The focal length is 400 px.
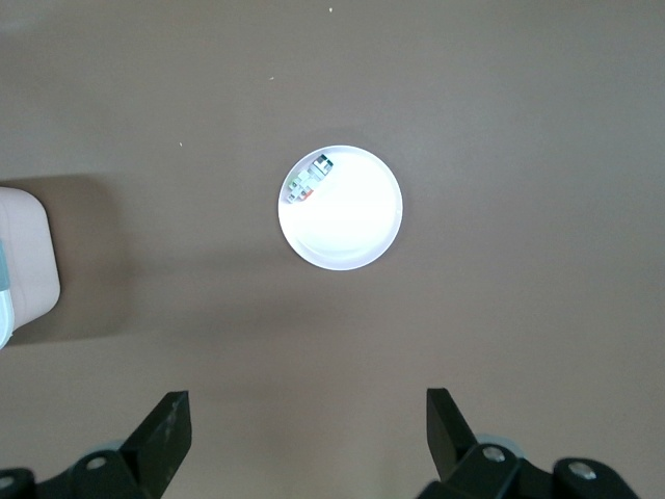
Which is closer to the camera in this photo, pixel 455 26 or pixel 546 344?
pixel 455 26

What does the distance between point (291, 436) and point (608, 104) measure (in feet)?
2.339

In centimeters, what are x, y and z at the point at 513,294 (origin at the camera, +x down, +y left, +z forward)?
(6.8, -28.1, 63.0)

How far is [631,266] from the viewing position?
2.047 feet

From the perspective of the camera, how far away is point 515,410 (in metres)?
0.657

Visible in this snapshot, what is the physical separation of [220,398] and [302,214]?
330 mm

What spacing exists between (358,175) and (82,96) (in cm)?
42.6

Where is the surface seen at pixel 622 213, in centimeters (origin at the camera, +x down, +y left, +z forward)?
(-5.8, -44.3, 61.3)

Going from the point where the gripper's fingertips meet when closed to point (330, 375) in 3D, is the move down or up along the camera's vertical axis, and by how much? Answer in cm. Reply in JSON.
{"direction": "down", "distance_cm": 14.1}

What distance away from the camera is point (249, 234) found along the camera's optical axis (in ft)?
2.029

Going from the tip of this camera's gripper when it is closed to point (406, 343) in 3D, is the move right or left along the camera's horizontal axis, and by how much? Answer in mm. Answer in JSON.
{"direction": "right", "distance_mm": 125}

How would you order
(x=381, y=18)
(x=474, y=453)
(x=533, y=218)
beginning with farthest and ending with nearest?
(x=533, y=218), (x=381, y=18), (x=474, y=453)

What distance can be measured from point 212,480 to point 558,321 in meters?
0.629

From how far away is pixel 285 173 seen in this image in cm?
60.5

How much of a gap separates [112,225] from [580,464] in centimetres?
66.4

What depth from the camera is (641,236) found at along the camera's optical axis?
0.617 metres

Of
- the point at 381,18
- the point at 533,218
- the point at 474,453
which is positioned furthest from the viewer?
the point at 533,218

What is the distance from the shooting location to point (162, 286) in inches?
24.79

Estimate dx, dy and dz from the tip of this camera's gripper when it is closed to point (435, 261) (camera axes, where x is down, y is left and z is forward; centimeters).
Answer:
(-4.4, -16.7, 46.0)

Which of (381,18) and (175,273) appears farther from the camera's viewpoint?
(175,273)

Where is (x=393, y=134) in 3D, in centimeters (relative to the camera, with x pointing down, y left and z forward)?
(-17.3, -8.7, 59.7)

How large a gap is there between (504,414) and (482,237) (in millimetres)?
297

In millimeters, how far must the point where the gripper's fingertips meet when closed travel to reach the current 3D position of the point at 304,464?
590

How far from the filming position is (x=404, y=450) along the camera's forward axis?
0.668 metres

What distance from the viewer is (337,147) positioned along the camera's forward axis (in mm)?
584

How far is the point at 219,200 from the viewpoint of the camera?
611 mm
